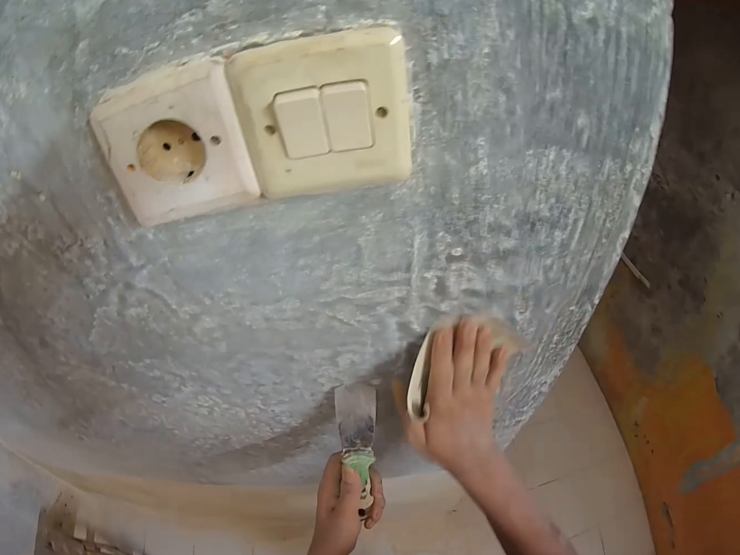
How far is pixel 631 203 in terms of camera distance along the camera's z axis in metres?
0.199

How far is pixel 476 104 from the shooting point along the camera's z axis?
0.155 meters

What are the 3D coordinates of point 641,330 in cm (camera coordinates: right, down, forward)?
(128.2, 23.3, 122.5)

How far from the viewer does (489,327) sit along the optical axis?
0.903 ft

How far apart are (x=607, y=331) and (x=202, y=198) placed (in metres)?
1.904

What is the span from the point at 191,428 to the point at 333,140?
41.3 cm

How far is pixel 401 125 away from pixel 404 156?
0.057ft

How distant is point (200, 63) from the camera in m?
0.119

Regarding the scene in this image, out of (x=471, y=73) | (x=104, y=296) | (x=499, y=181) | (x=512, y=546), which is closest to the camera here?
(x=471, y=73)

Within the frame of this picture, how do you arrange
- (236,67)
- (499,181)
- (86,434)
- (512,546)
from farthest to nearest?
(86,434) > (512,546) > (499,181) > (236,67)

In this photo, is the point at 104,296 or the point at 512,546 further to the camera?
the point at 512,546

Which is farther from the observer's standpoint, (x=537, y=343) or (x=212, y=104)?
(x=537, y=343)

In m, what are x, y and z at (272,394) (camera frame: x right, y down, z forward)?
(-0.099, 0.120, 0.327)

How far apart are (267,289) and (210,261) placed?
4.4 centimetres

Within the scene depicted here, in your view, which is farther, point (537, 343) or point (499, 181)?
point (537, 343)

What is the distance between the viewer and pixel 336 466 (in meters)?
0.331

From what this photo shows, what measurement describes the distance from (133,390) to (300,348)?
228 mm

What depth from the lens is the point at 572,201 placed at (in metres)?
0.199

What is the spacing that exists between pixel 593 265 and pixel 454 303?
0.412 feet

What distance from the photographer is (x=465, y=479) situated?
30.0cm

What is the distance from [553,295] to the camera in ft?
0.856

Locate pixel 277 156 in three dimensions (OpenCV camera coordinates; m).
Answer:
(-0.044, -0.059, 0.155)

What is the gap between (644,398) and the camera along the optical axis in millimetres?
1178
